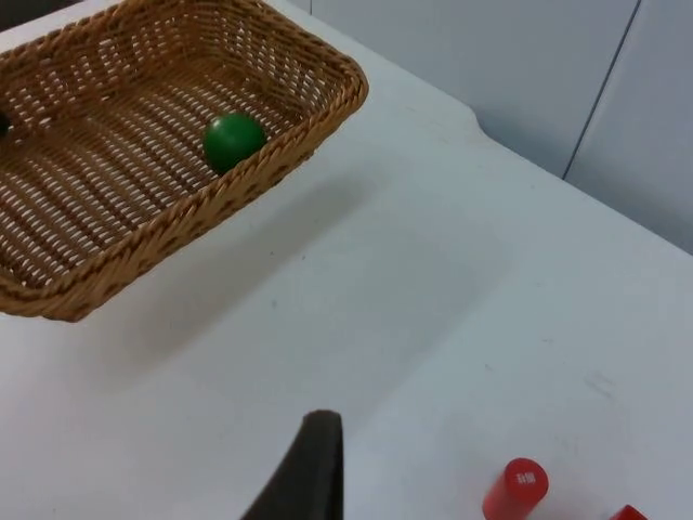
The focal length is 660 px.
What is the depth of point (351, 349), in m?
0.56
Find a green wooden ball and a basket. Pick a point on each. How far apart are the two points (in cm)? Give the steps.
Green wooden ball: pixel (234, 135), depth ≈ 53.2 cm
Basket: pixel (109, 100), depth ≈ 60.9 cm
Offset across the image ≈ 13.5 cm
Depth offset = 60.9 - 53.2 = 7.7 cm
Distance = √(offset across the image² + depth offset²) = √(13.5² + 7.7²) = 15.5 cm
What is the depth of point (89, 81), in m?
0.59
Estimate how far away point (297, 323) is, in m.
0.57
